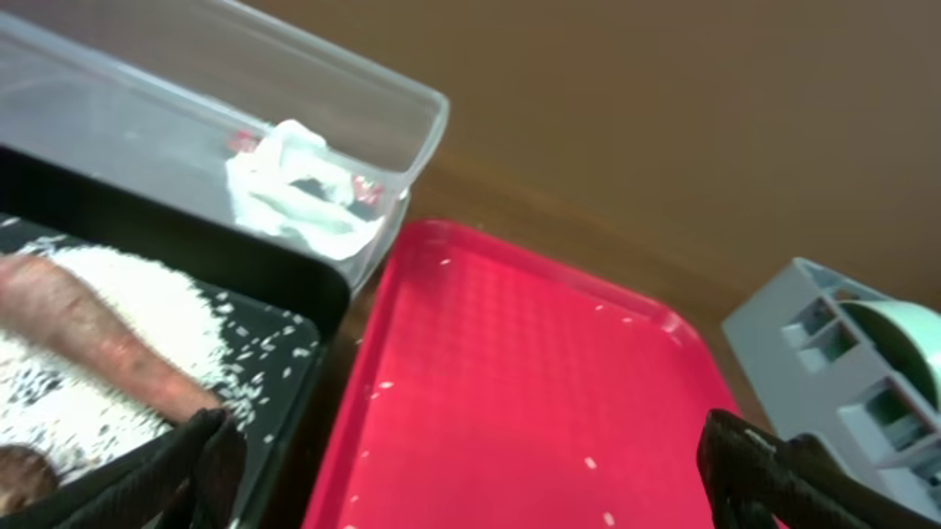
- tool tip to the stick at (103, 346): 200mm.
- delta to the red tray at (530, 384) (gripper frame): 42mm right, 149mm down, 193mm forward.
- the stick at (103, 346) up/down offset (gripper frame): 53mm down.
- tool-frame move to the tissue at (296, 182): 132mm left, 30mm down, 279mm forward.
